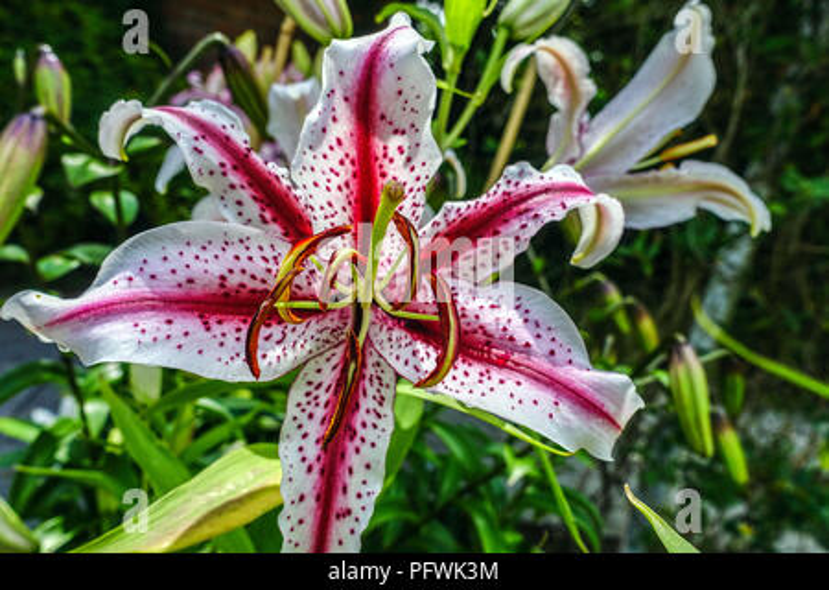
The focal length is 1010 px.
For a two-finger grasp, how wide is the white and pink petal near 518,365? Something like 4.2 centimeters.
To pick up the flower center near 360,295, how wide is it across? Somewhere near 6.1 centimeters.
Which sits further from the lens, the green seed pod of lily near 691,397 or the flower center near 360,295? That would be the green seed pod of lily.
